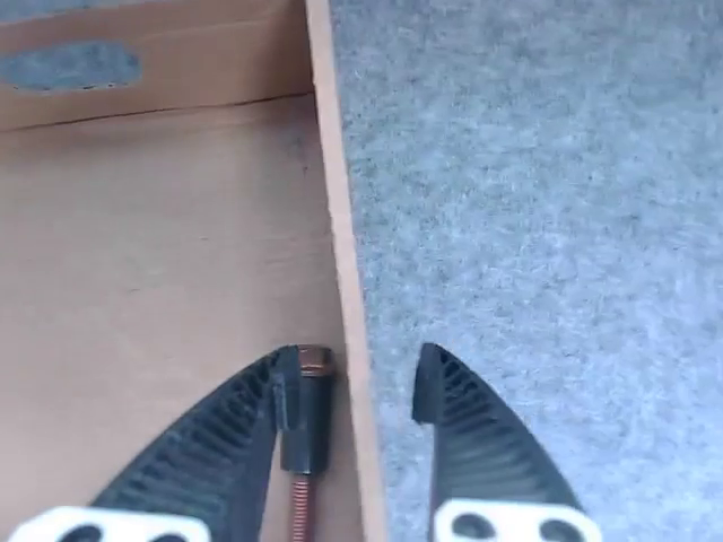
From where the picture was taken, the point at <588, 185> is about 0.201 m away.
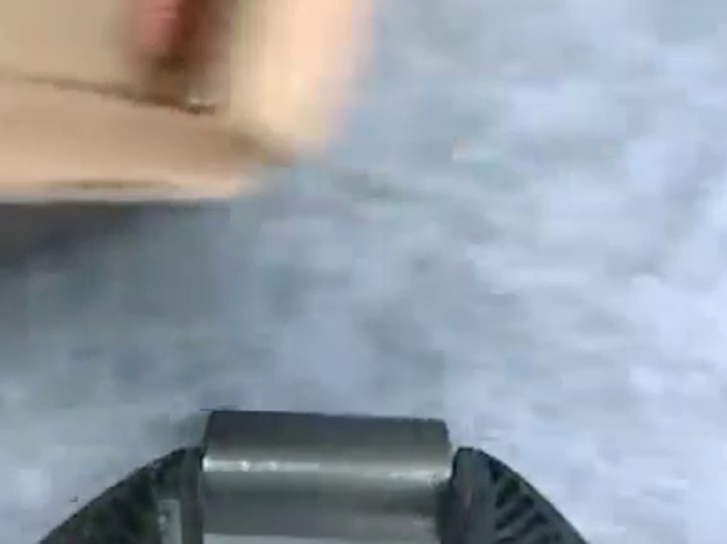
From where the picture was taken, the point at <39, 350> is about 0.125 m away.
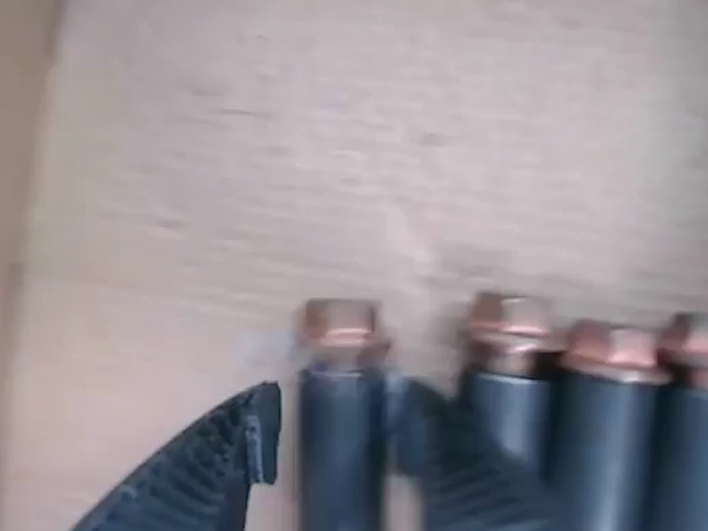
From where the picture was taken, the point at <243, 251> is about 0.146 m away.
